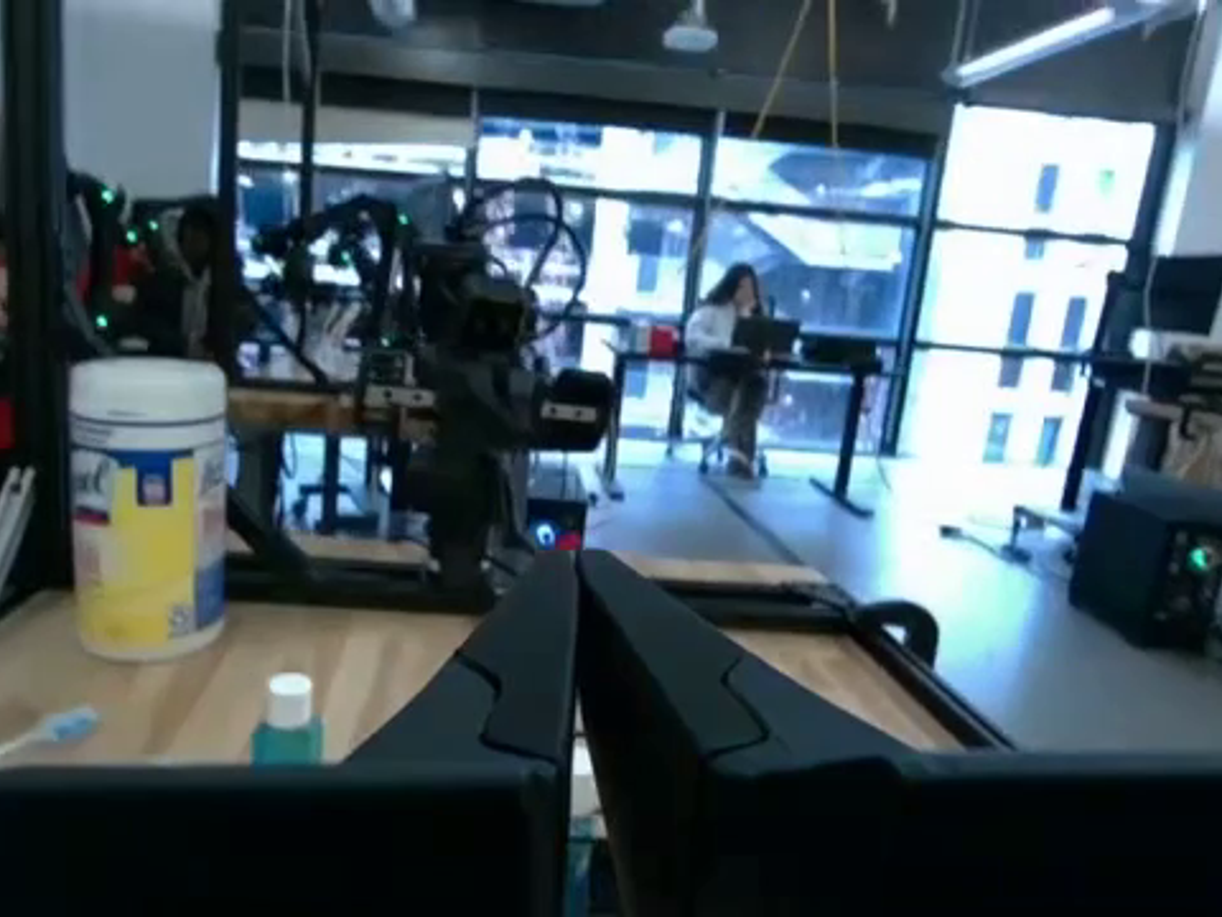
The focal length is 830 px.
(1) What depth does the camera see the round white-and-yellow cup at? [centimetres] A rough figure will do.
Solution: 57cm
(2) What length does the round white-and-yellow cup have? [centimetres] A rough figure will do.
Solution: 21cm
